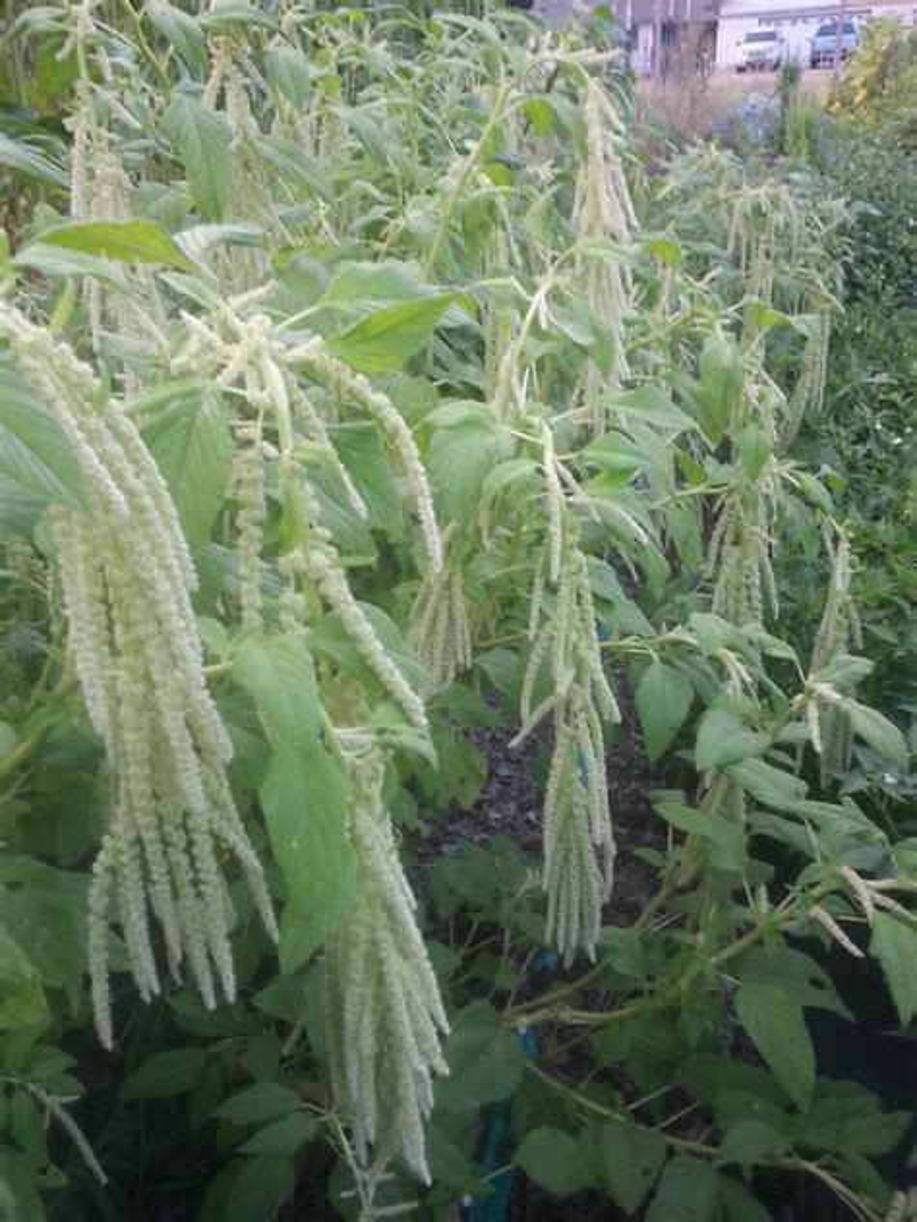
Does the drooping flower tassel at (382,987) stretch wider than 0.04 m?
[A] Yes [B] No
A
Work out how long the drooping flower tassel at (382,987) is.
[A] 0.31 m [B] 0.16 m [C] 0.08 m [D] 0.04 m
A
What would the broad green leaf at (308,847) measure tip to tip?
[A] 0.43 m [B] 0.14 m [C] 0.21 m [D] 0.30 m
B
